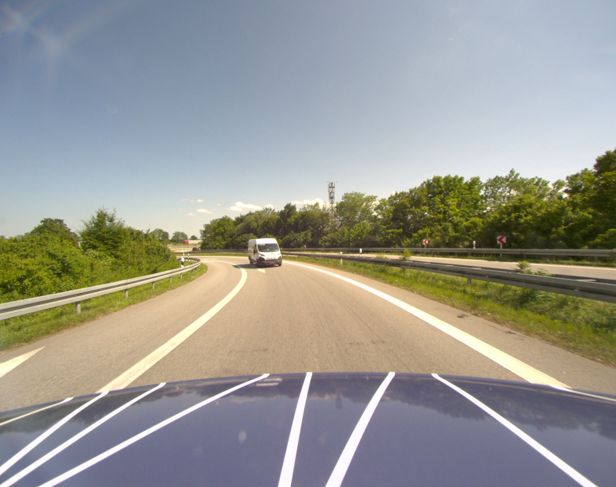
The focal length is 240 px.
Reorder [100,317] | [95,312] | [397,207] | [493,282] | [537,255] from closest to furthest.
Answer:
1. [493,282]
2. [100,317]
3. [95,312]
4. [537,255]
5. [397,207]

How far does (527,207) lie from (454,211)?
11.7m

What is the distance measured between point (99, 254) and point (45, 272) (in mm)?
5079

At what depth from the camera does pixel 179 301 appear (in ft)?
28.2

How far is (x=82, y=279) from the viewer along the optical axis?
10.9 m

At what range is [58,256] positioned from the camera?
10.7 metres

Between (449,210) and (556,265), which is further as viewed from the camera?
(449,210)

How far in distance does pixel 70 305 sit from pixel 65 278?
6326mm

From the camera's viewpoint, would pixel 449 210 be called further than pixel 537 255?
Yes

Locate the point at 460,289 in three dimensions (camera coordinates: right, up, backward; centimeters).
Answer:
(479, -144, -755)

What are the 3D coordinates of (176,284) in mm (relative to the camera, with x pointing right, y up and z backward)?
(-6442, -1997, -11956)

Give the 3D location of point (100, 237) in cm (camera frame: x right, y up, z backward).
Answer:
(-1232, 35, -1464)

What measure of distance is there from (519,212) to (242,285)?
70.9 ft

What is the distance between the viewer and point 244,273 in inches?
686

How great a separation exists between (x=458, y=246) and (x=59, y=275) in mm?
26131

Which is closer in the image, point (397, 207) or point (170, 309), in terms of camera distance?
point (170, 309)

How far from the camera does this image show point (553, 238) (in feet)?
47.0

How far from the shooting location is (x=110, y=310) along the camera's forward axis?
729 centimetres

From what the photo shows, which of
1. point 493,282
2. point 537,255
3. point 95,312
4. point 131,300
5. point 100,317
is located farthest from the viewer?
point 537,255

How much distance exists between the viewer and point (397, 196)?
116ft

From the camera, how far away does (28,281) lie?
867 cm

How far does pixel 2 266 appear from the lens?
844 centimetres

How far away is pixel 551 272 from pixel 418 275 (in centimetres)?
672
